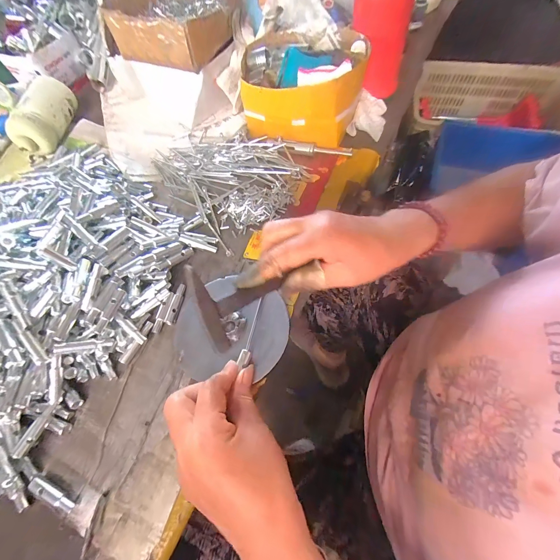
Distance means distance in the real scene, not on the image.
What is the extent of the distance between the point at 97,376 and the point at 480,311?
407 mm

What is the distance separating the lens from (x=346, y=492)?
14.38 inches

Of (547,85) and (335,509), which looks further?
(547,85)

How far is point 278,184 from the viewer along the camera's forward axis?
398mm

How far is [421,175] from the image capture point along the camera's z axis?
854 millimetres

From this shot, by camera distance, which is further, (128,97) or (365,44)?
(128,97)

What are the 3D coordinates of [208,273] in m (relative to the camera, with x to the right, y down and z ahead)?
(-0.090, -0.008, 0.341)

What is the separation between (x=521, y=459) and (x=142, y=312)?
1.192 ft

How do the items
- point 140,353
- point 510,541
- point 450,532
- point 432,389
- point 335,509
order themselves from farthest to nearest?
1. point 335,509
2. point 140,353
3. point 432,389
4. point 450,532
5. point 510,541

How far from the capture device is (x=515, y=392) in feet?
0.679

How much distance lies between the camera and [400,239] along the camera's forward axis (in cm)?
24.1

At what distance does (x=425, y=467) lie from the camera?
24.3cm

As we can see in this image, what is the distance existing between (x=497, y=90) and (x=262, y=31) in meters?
1.066

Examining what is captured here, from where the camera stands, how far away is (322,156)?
1.365 ft

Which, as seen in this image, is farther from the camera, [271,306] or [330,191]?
[330,191]

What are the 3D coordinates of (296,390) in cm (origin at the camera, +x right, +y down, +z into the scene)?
(4.8, 33.2, 81.5)

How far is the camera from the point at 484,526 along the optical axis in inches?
7.36

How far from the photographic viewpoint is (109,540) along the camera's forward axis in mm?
230

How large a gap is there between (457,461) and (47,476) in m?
0.370

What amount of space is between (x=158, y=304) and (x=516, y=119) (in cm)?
150.0

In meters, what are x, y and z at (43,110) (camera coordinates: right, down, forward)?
(-0.411, -0.293, 0.470)

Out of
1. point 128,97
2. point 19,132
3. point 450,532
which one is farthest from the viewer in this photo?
point 128,97
